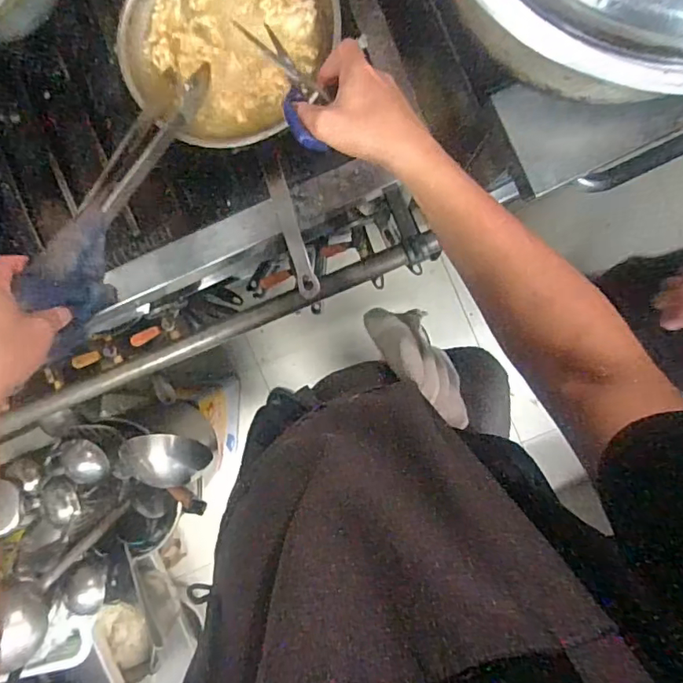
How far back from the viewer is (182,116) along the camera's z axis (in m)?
0.610

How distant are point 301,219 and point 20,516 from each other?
2.446 feet

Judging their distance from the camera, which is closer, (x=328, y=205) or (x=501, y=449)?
(x=501, y=449)

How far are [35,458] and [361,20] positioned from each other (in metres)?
0.918

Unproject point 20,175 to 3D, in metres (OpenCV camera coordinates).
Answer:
(-0.464, -0.241, 0.739)

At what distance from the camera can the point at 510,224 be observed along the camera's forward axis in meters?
0.421

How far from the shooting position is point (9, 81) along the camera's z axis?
0.720m

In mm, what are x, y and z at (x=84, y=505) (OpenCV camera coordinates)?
(-456, 290, 923)

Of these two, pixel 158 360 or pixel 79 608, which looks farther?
pixel 79 608

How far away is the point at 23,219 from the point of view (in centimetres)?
73.5

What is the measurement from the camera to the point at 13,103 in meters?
0.729

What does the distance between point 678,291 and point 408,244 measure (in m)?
0.361

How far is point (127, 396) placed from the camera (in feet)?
3.948

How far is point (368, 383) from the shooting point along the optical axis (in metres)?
0.455

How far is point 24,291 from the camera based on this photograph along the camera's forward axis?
0.464 metres

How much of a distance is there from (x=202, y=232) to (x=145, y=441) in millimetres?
316

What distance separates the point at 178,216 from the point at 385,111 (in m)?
0.370

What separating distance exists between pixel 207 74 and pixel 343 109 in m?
0.272

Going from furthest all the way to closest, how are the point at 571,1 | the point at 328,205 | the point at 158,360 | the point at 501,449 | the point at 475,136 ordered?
the point at 158,360, the point at 328,205, the point at 475,136, the point at 501,449, the point at 571,1

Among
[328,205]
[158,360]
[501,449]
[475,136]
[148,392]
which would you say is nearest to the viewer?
[501,449]

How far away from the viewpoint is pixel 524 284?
0.410m

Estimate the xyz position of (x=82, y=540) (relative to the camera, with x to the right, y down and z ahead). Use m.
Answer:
(-0.456, 0.349, 0.918)
